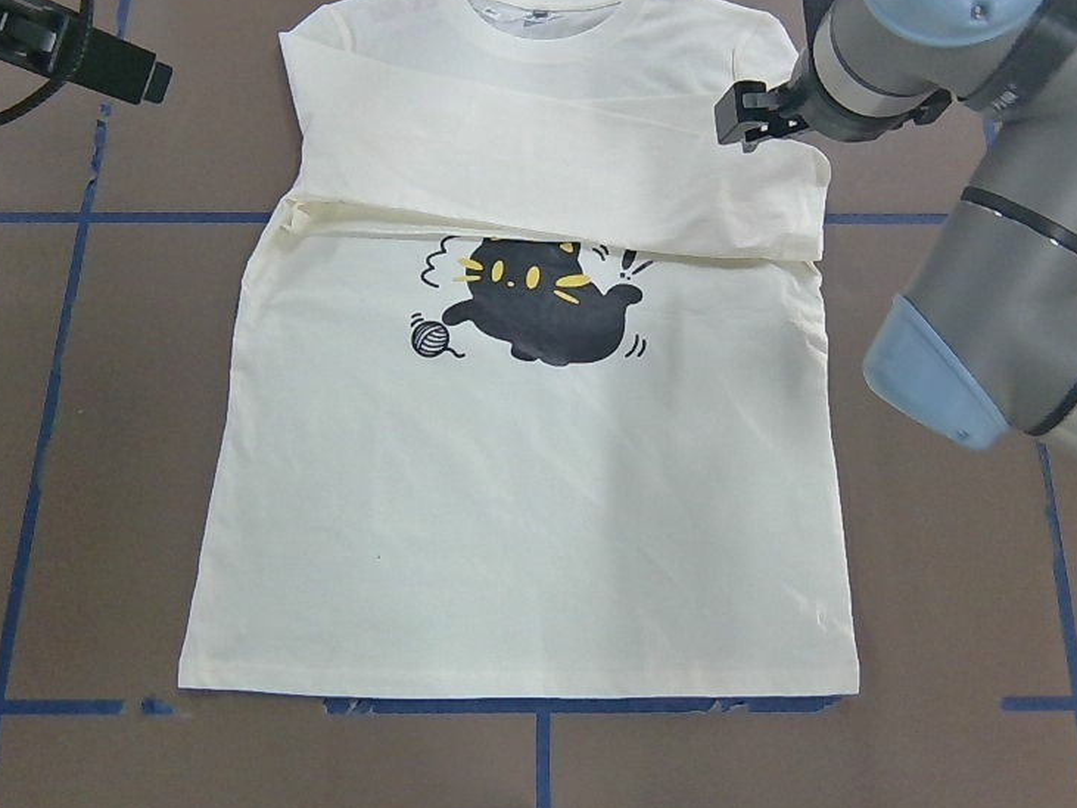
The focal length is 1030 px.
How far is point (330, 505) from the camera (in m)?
0.81
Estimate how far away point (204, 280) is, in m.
0.87
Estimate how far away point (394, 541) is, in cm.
79.6
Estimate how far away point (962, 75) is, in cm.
49.4
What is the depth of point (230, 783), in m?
0.73
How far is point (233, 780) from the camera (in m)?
0.74
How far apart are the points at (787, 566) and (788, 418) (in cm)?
11.9
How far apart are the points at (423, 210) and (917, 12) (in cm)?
51.3
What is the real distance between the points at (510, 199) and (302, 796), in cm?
49.6
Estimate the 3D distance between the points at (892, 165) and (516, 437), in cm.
41.8
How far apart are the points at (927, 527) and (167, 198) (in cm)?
69.3
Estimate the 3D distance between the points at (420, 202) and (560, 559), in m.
0.33
